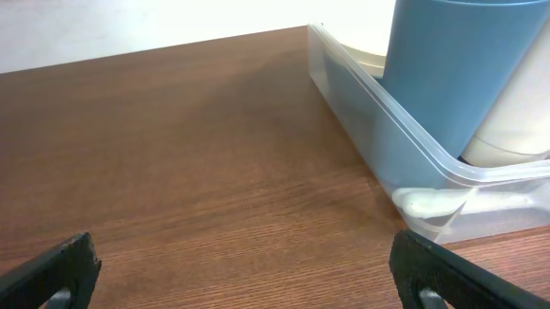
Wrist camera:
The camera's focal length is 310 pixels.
Prompt: How much space is there between your fingertips and the container seen at (462, 201)?
Response: The container seen at (462, 201) is 6.7 inches away.

